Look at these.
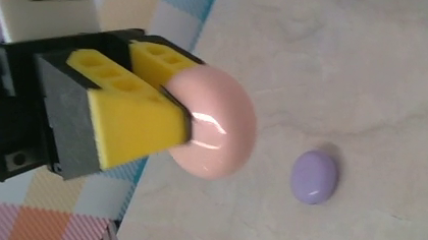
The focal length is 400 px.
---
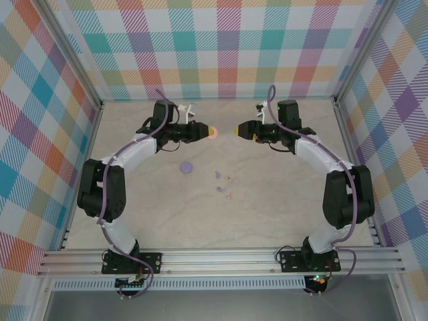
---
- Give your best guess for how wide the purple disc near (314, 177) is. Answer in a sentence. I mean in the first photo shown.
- The width of the purple disc near (314, 177) is 0.047 m.
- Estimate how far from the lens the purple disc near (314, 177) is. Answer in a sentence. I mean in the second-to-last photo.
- The estimated depth of the purple disc near (314, 177) from the camera is 0.355 m.
